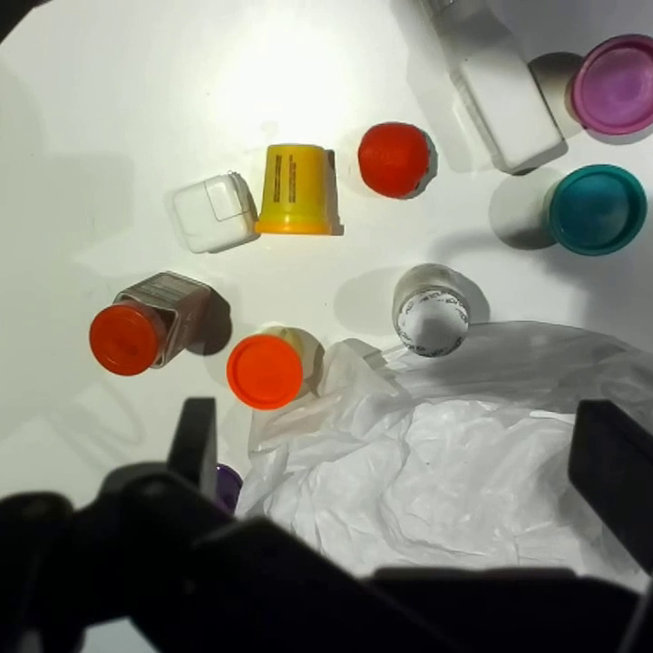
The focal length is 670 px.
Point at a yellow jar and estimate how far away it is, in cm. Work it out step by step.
Pixel: (297, 188)
Endpoints: (294, 145), (294, 233)
Size in the image = 233 - 145 = 88 px
True size ≈ 5.6 cm
Distance from the camera = focal length × true size / size in the image = 670 × 5.6 / 88 = 42.6 cm
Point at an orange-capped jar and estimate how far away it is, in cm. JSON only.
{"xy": [265, 371], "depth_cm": 44.3}
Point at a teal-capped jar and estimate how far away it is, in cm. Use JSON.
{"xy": [599, 210], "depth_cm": 37.6}
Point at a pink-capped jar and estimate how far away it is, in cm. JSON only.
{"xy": [624, 82], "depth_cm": 35.8}
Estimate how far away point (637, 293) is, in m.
0.430
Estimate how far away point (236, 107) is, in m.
0.453
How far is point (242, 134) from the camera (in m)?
0.457
